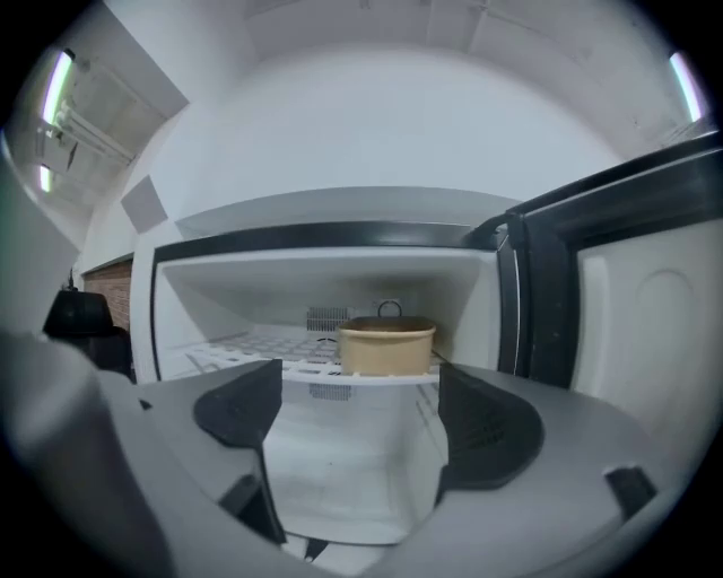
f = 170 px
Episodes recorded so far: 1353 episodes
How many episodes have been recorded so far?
So far, 1353 episodes have been recorded.
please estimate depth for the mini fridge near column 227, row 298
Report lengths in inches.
Roughly 10.5 inches.
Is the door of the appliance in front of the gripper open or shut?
The door is open.
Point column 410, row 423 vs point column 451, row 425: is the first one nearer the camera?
No.
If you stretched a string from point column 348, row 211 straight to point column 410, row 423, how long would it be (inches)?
Roughly 25.0 inches.
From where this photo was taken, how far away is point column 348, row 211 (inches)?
Roughly 22.6 inches.
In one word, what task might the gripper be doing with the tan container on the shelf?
Storing
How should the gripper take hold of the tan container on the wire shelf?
Grip its rim and keep it level.
